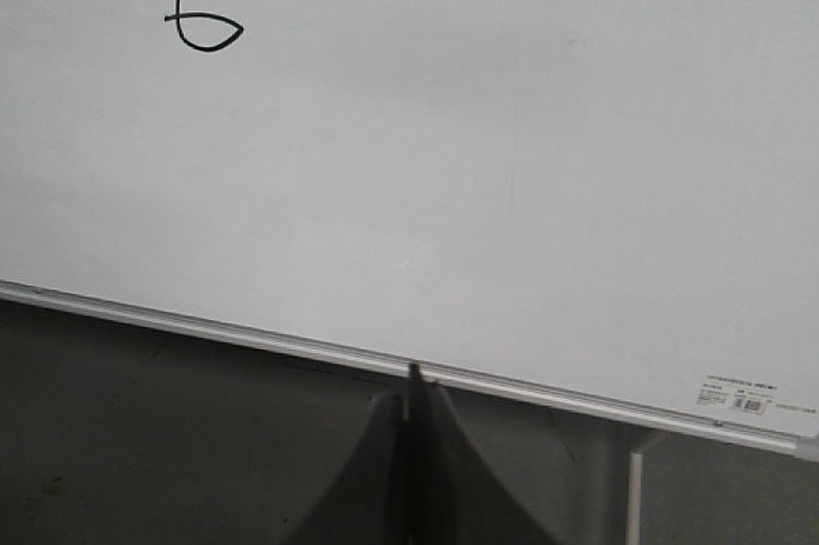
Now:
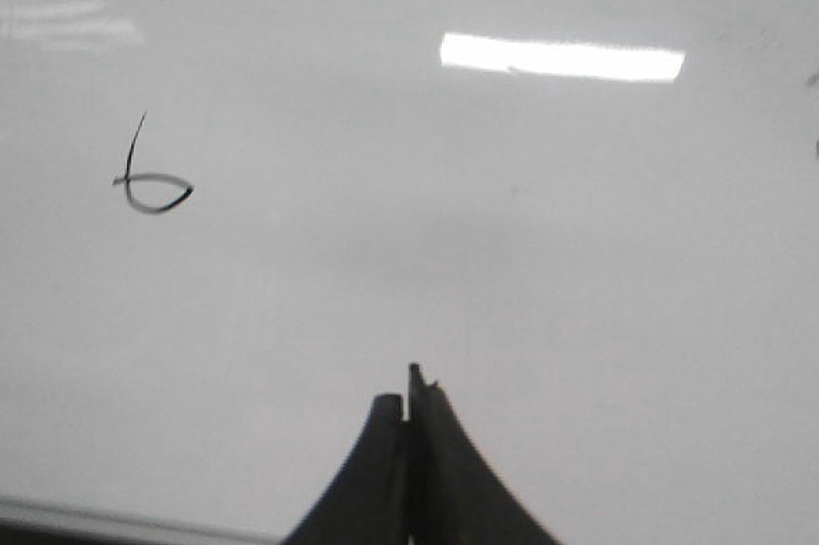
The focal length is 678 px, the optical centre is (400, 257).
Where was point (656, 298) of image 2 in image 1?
[700, 150]
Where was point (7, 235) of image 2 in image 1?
[67, 70]
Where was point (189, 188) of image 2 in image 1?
[240, 28]
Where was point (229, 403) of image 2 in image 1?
[285, 235]
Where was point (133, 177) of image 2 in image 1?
[183, 14]
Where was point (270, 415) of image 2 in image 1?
[322, 247]
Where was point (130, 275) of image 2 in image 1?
[187, 113]
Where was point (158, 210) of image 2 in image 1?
[209, 48]
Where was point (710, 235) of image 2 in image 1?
[765, 88]
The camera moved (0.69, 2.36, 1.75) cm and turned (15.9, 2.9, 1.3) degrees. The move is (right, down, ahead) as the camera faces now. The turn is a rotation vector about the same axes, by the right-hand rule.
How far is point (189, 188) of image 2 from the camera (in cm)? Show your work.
Same point in image 1: (240, 28)
Lens distortion: small
With the camera's turn undone = (240, 28) rotated by (-15.9, -2.9, -1.3) degrees = (209, 227)
Shift in y = 227 - 188 = 39 px
Pixels from centre = 227 - 257 = -30 px
Depth = (focal length · move down - pixels from centre · move ahead) / shift = (678 · 2.36 - (-30) · 1.75) / 39 = (1600.08 - (-52.5)) / 39 = 1652.58 / 39 = 42.4 cm
